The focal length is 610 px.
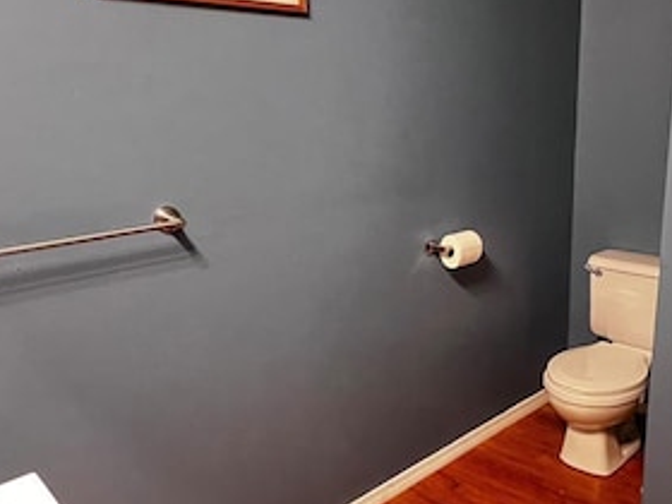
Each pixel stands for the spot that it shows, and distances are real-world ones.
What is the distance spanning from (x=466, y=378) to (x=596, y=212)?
859mm

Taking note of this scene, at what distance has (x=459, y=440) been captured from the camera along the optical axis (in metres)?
2.24

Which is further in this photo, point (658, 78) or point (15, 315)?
point (658, 78)

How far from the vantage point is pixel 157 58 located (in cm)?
143

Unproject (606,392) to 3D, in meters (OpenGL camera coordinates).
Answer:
(0.89, -0.46, -1.86)

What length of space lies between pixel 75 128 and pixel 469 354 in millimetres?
1441

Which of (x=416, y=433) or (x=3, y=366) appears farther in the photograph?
(x=416, y=433)

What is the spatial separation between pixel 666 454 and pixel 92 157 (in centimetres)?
149

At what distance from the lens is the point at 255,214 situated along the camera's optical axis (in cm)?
161

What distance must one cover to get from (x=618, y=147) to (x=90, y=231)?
1836mm

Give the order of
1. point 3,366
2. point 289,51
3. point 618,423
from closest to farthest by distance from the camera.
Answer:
point 3,366 < point 289,51 < point 618,423

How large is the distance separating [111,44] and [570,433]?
1.83 metres

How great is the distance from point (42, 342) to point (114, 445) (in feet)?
0.96

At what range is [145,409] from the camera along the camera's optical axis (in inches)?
59.4

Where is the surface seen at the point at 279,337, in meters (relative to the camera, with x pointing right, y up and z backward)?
(-0.13, -0.24, -1.70)

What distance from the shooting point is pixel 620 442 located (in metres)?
2.10

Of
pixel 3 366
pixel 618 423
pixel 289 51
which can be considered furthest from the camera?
pixel 618 423

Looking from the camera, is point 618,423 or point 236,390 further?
point 618,423

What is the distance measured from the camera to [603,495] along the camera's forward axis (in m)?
1.91

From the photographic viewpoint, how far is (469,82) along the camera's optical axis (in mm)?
1973

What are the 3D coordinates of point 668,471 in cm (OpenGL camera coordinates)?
(85, -56, -141)

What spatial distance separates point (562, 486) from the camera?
1987 mm

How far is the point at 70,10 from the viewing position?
1320 millimetres
